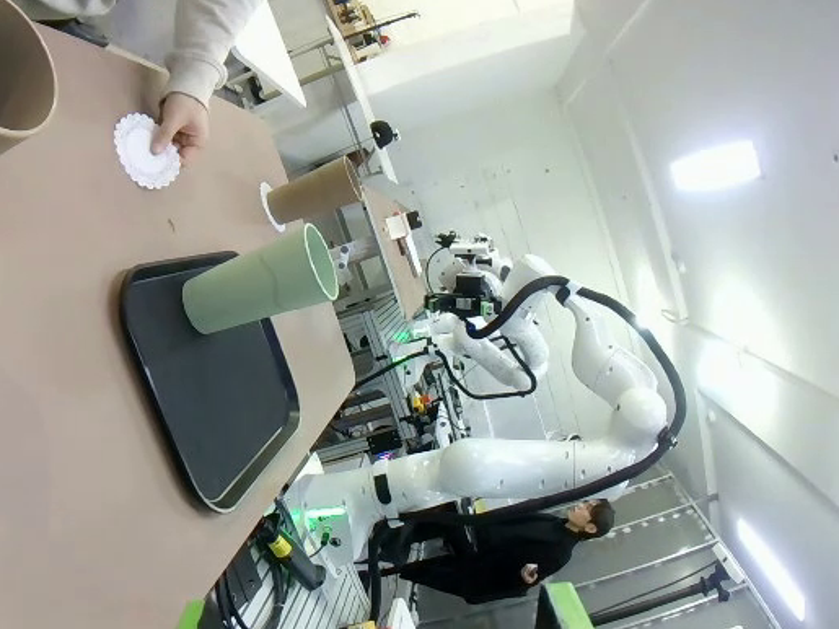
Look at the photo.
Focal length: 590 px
Q1. If the mint green cup at (x=284, y=277) were pushed a little toward the left edge of the frame, would it get farther from the centre?
A1. Yes.

Q2. Which half of a mirrored copy of this photo contains the mint green cup at (x=284, y=277), right or left?
A2. Right.

